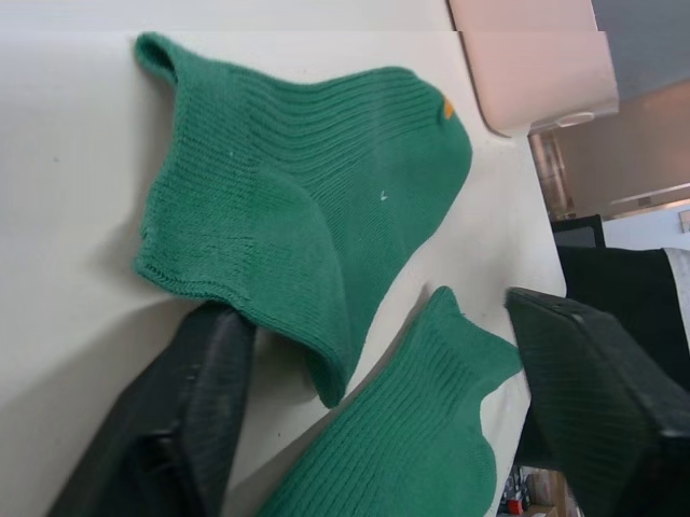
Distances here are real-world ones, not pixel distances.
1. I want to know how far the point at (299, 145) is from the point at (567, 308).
83 mm
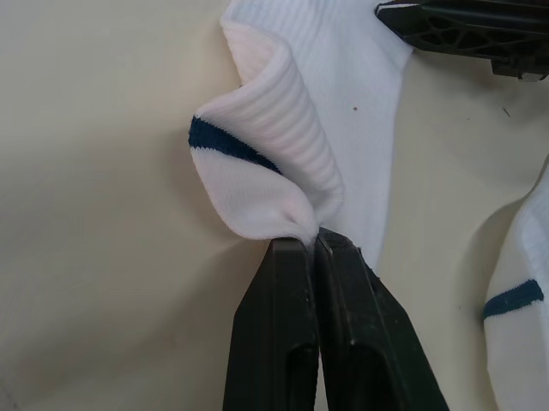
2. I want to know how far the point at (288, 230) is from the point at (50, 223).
58 mm
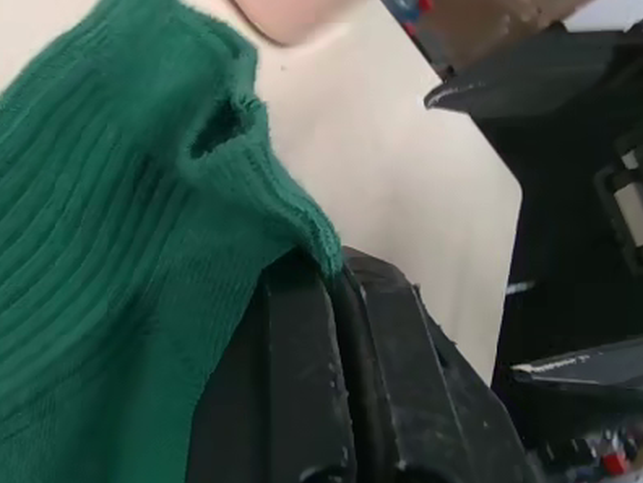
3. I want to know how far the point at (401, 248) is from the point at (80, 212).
285 mm
